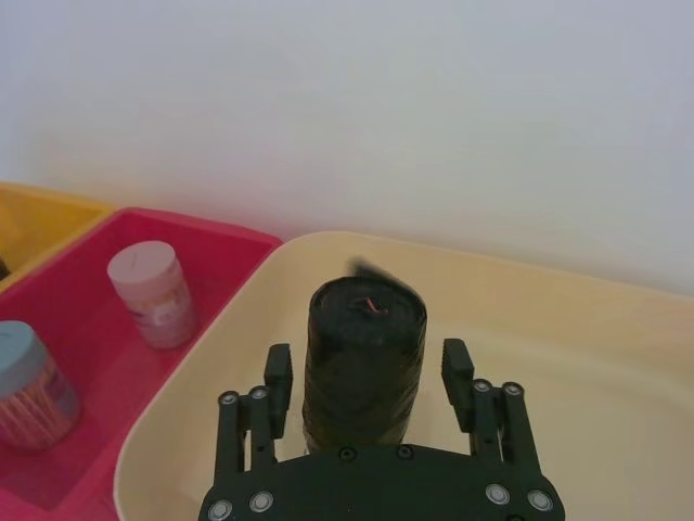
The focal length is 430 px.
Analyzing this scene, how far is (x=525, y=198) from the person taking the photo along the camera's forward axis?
0.301m

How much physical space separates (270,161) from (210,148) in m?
0.060

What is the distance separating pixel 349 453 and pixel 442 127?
227 mm

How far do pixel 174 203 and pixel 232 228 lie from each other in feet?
0.342

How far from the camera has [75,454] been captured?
11.27 inches

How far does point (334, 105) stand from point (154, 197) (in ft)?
0.776

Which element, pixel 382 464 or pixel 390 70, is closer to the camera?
pixel 382 464

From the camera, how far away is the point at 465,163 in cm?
29.5

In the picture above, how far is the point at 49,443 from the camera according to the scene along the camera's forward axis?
0.285 meters

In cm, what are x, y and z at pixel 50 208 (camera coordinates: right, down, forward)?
(-29.9, -5.3, 43.2)

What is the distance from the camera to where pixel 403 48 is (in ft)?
0.840

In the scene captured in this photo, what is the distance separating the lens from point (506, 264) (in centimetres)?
28.5

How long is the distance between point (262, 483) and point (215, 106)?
1.018ft

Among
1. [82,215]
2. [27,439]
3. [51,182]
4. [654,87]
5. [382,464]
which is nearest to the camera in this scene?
[382,464]

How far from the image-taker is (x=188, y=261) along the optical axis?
394 mm

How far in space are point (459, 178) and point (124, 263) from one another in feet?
0.834

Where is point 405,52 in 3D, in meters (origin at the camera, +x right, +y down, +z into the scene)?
(0.037, -0.126, 0.257)

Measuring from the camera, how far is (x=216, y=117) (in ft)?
1.146

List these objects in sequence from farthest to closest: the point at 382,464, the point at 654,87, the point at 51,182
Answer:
the point at 51,182, the point at 654,87, the point at 382,464

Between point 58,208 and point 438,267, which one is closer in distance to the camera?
point 438,267

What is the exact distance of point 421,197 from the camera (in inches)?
12.69

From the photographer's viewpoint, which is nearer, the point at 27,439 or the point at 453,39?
the point at 453,39

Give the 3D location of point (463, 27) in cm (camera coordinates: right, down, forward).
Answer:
(6.8, -13.2, 24.0)
